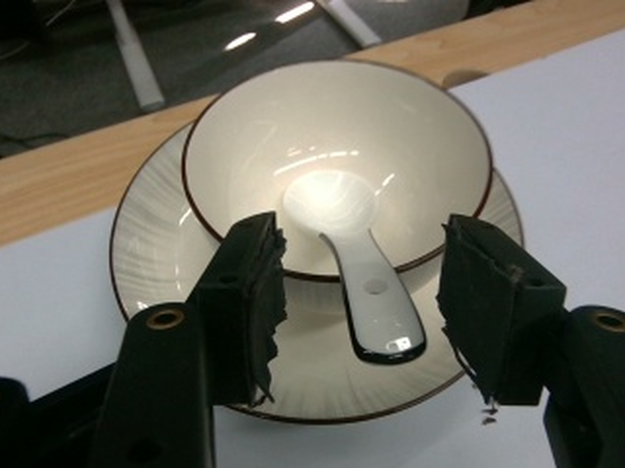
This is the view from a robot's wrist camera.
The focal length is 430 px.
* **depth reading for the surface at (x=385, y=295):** 10.5 centimetres.
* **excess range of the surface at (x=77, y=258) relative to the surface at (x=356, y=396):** 6.4 centimetres.
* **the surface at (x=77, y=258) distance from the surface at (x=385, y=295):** 17.9 centimetres.
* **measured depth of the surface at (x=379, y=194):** 20.1 centimetres.
